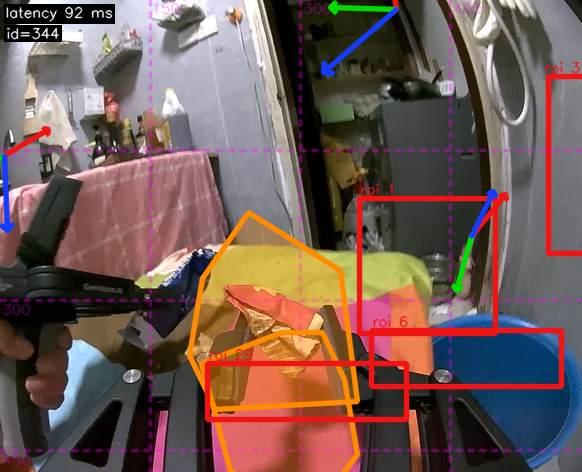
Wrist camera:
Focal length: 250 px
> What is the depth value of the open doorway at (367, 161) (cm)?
154.8
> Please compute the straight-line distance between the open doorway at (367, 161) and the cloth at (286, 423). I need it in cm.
163.1
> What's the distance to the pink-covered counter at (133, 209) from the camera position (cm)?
44.7
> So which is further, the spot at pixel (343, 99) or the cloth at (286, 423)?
spot at pixel (343, 99)
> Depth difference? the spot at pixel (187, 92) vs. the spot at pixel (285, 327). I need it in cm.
62.4
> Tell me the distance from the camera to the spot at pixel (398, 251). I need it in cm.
109.0
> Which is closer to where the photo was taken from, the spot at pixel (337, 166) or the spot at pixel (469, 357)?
spot at pixel (469, 357)
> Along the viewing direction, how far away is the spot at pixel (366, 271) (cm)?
26.8
